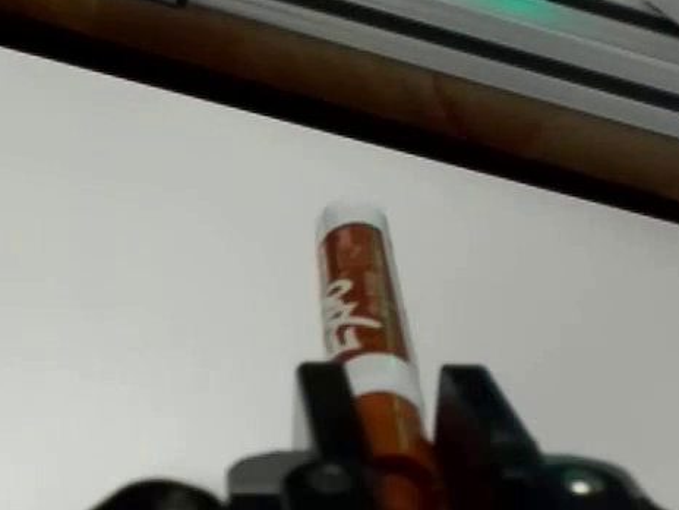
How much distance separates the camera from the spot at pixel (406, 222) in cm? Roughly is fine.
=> 43
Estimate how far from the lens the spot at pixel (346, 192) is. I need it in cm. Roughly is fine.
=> 43
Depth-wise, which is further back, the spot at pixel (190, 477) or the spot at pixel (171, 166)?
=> spot at pixel (171, 166)
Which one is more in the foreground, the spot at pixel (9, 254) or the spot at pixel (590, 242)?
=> spot at pixel (9, 254)
